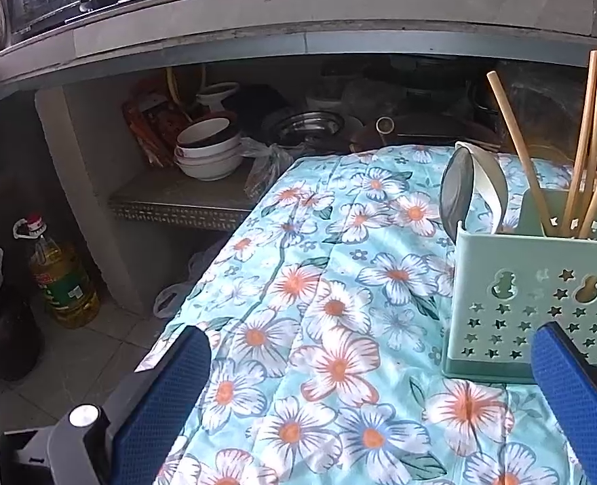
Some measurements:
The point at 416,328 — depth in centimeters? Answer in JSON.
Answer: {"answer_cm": 35.0}
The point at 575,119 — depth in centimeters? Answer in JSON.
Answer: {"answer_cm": 53.2}
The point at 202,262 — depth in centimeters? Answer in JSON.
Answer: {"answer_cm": 124.2}
